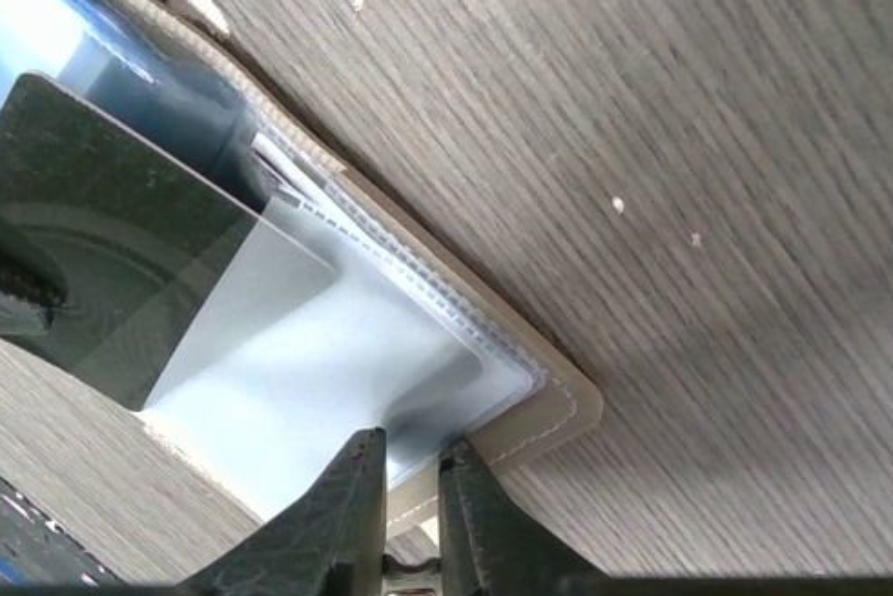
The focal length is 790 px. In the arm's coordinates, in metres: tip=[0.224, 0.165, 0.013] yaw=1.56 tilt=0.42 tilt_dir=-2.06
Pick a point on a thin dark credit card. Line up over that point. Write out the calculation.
Thin dark credit card: at (119, 256)
Spot straight below the gripper: (413, 447)
Gap right in the picture ≈ -0.053 m
Gap up in the picture ≈ 0.034 m
Picture right, in the arm's axes = (cos(yaw), sin(yaw)) = (cos(1.56), sin(1.56)) = (0.011, 1.000)
Picture up, in the arm's axes = (-sin(yaw), cos(yaw)) = (-1.000, 0.011)
Move = gap right · picture right + gap up · picture up = -0.053 · (0.011, 1.000) + 0.034 · (-1.000, 0.011) = (-0.035, -0.053) m
New position = tip + move = (0.224, 0.165) + (-0.035, -0.053) = (0.189, 0.112) m
Distance to move = √((-0.035)² + (-0.053)²) = 0.064 m
Already lined up (within 0.02 m)? 0.064 ≥ 0.02, so no
